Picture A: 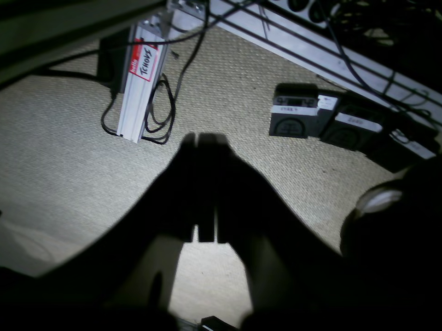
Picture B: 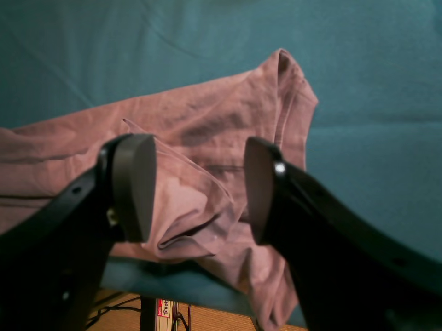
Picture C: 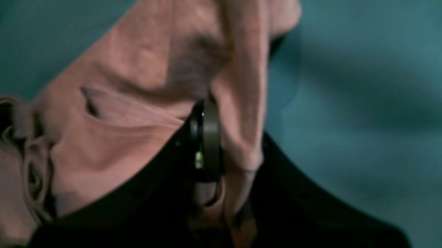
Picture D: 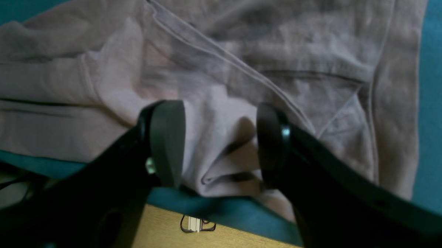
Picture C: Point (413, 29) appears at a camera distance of 3 inches.
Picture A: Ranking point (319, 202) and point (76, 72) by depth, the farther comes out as point (319, 202).
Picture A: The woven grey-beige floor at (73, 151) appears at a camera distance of 32 inches.
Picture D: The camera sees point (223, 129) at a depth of 5 inches.
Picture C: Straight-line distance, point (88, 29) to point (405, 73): 9 inches.
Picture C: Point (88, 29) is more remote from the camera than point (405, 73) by 3 inches.
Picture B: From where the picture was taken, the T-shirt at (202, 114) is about 9 inches away.
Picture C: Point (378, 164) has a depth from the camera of 4 inches.
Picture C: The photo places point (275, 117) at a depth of 4 inches.
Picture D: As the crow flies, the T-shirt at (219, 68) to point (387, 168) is 5 inches.
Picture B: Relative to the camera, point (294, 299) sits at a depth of 8 inches.
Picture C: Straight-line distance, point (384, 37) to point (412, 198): 3 inches.
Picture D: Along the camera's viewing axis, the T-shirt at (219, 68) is 6 inches out.
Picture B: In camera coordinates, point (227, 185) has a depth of 9 inches.
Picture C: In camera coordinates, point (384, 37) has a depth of 3 inches.
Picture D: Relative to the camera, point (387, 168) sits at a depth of 5 inches.
